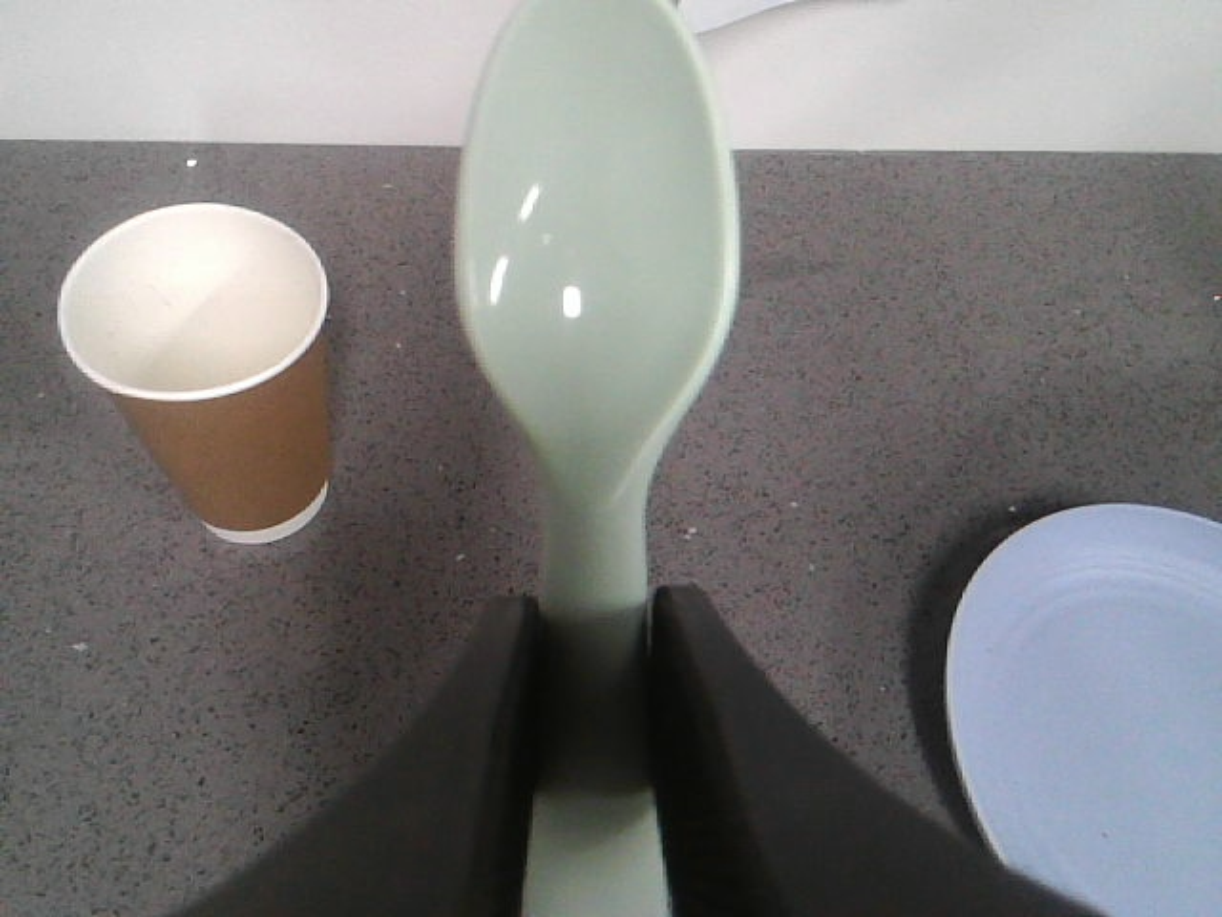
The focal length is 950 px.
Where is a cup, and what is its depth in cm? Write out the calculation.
Location: (193, 310)
Opposite edges: (127, 222), (328, 476)
Apparent size = sqrt((328 - 127)^2 + (476 - 222)^2) = 324 px
True size ≈ 12.8 cm
Distance = focal length * true size / apparent size = 950 * 12.8 / 324 = 37.5 cm
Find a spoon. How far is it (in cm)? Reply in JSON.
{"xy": [596, 247], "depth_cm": 12.9}
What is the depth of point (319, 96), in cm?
56.0
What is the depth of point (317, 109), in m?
0.564
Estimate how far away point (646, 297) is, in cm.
12.5
